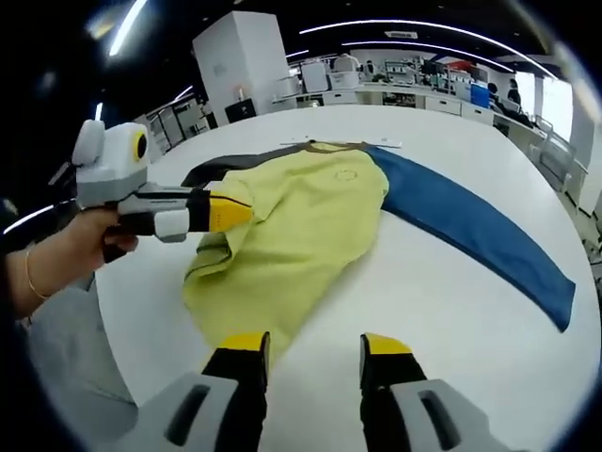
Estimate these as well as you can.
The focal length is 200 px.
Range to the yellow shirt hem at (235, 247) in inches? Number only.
6.7
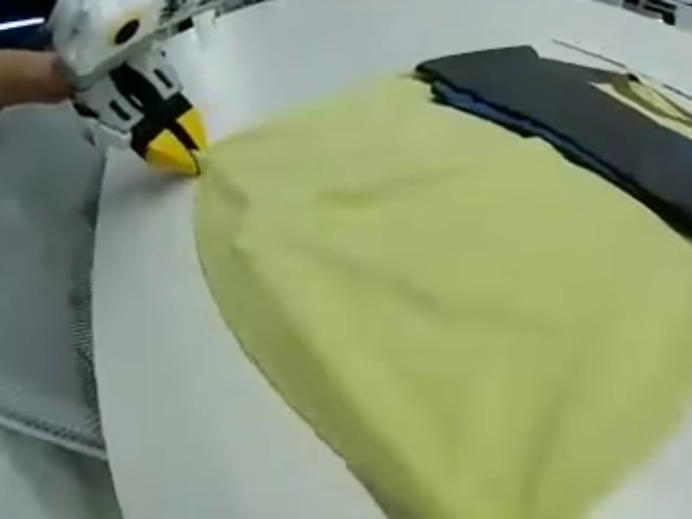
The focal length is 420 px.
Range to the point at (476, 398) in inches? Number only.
5.2
